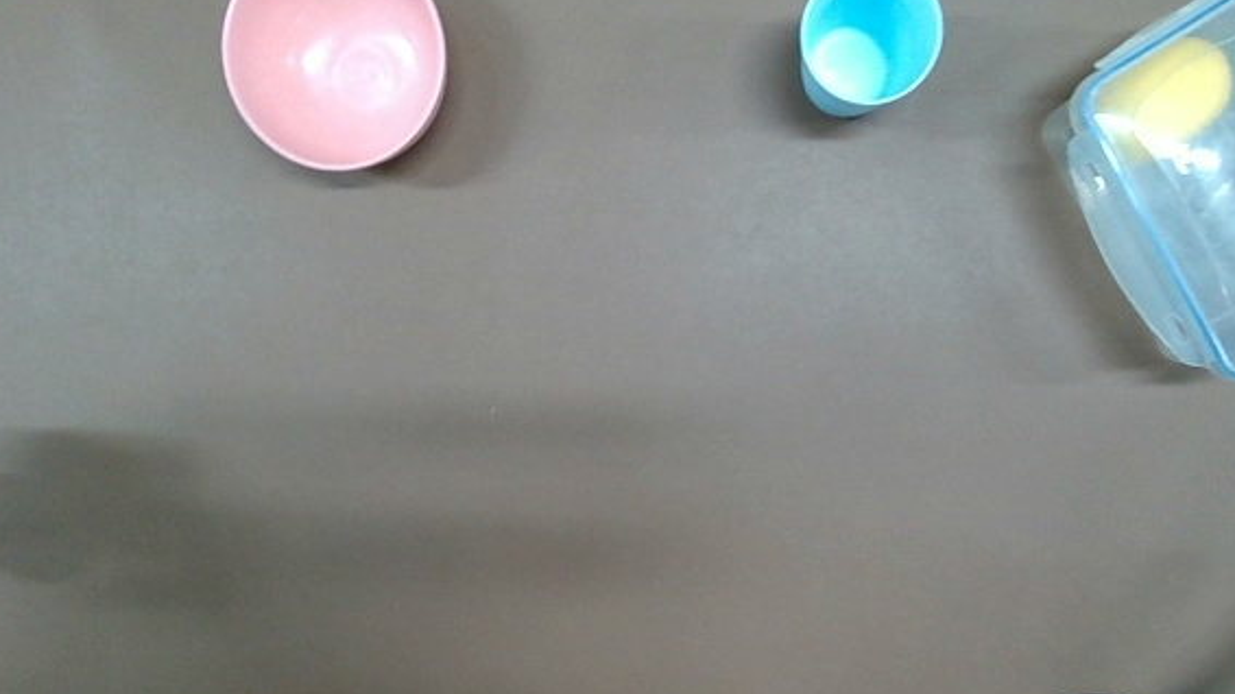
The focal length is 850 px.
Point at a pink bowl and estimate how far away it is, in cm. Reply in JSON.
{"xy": [330, 29], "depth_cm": 52.6}
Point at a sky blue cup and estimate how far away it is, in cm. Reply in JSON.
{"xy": [873, 18], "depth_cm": 50.7}
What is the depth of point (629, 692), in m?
0.602
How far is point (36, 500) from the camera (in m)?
0.598
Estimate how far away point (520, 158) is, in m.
0.551
